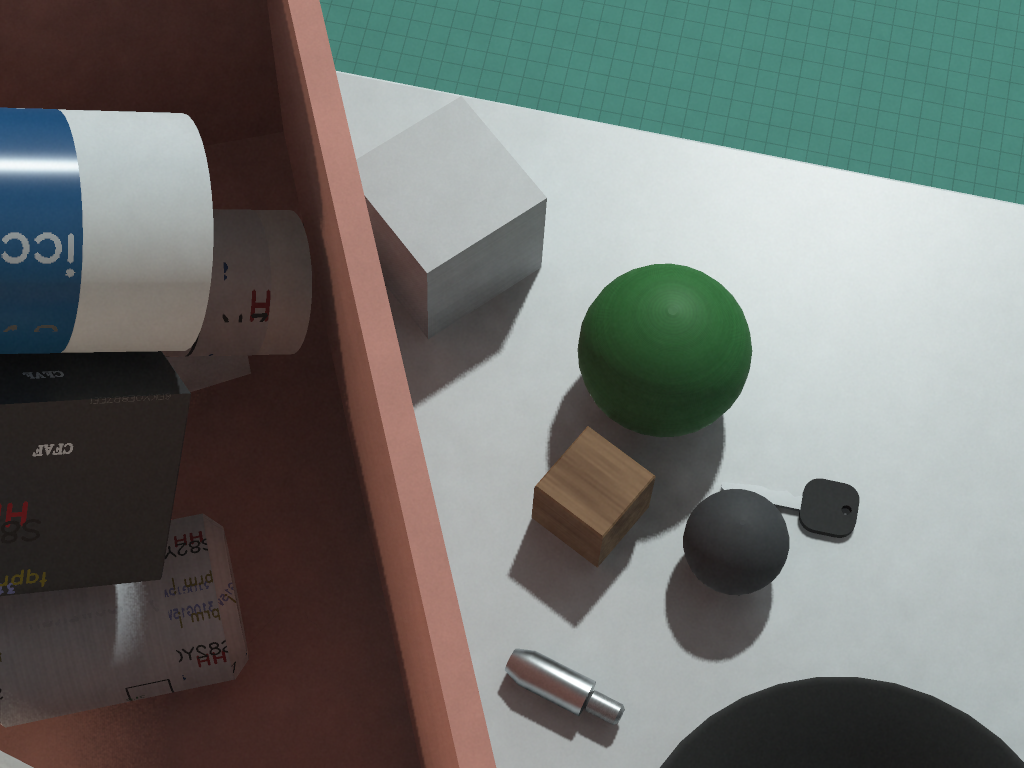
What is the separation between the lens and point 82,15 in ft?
2.66

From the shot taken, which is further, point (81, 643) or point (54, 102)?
point (54, 102)

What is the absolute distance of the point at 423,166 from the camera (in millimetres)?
847

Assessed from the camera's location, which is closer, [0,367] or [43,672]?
[0,367]

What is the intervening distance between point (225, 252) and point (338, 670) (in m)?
0.17

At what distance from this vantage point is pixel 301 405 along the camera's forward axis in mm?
862

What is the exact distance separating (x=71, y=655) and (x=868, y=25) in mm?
1150

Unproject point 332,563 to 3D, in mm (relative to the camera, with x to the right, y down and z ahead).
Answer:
(-68, 68, 834)

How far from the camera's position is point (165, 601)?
763mm

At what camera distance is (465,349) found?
34.54 inches

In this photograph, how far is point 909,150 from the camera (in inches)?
67.11

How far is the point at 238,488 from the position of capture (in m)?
0.85

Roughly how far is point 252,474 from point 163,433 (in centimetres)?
14.9

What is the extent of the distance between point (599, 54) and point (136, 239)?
1113mm

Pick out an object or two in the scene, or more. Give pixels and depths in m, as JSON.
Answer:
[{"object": "ball", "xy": [736, 541], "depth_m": 0.804}, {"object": "key", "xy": [815, 505], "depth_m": 0.849}]

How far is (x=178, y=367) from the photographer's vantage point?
81.8 centimetres

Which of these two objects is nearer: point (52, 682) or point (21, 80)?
point (52, 682)

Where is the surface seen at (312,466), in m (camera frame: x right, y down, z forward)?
(-0.077, 0.032, 0.851)
